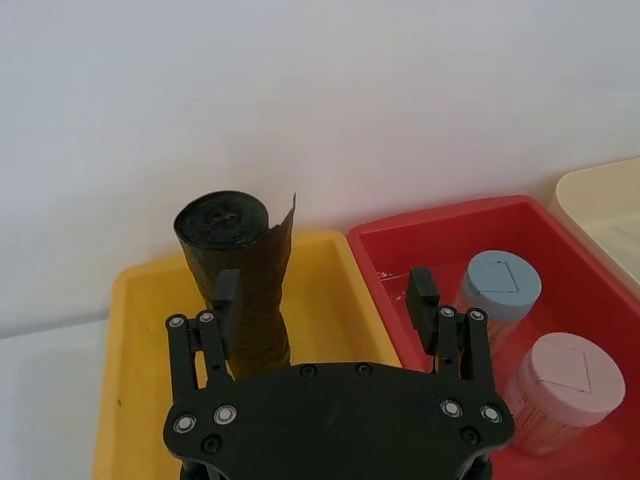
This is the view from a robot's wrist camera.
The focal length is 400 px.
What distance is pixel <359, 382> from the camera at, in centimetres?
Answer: The camera is 11.3 centimetres from pixel <359, 382>.
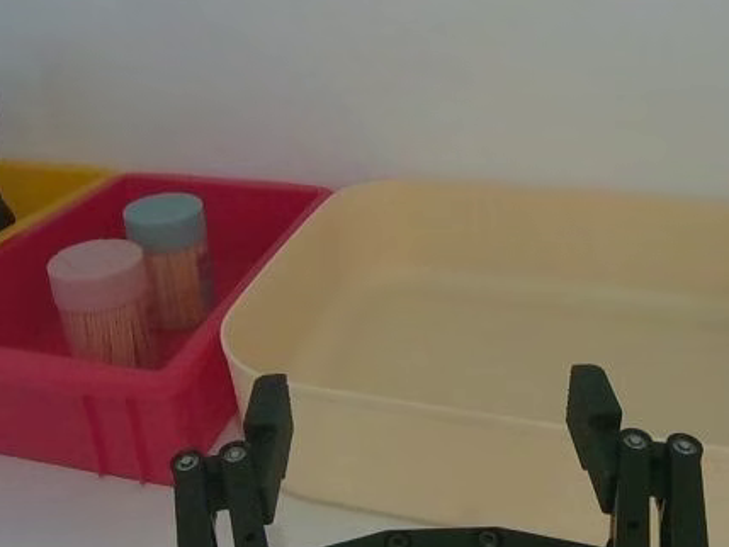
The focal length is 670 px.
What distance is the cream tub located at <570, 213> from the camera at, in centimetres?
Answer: The camera is 45.8 centimetres from the cream tub located at <570, 213>.
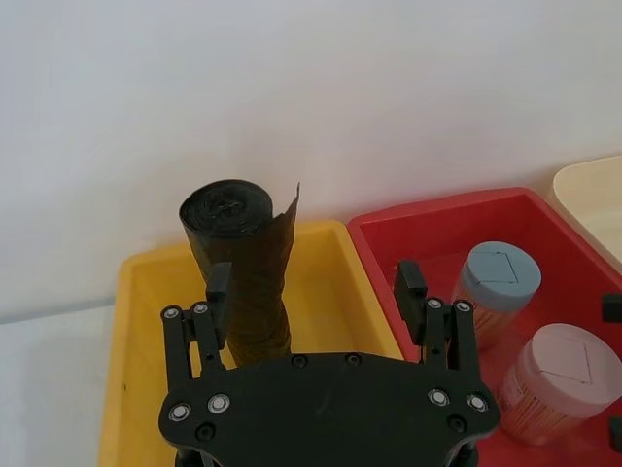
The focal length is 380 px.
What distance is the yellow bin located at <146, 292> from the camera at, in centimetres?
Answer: The camera is 33.9 centimetres from the yellow bin located at <146, 292>.
